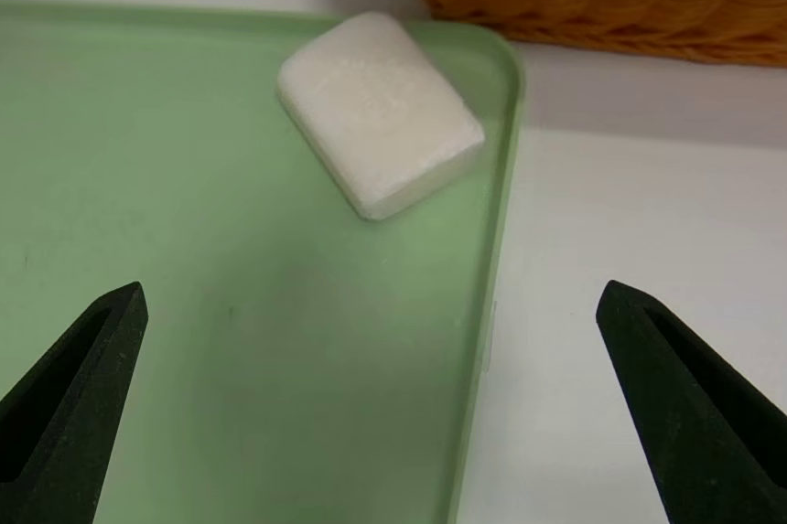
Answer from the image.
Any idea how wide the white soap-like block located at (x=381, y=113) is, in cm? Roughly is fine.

6 centimetres

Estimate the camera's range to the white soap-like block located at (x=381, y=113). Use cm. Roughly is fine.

25 centimetres

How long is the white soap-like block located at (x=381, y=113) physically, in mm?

85 millimetres

